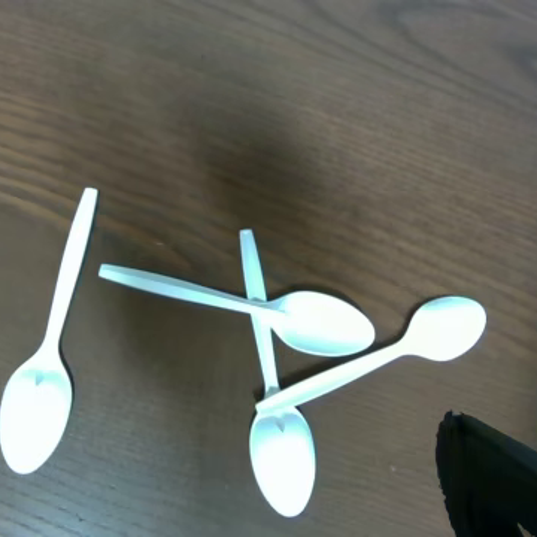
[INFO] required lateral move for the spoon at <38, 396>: left
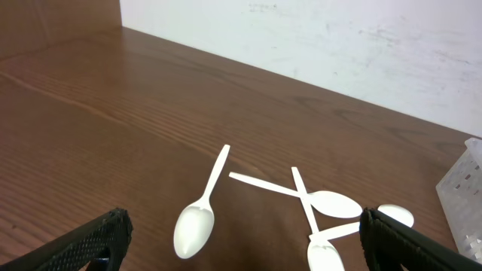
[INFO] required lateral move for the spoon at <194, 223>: left
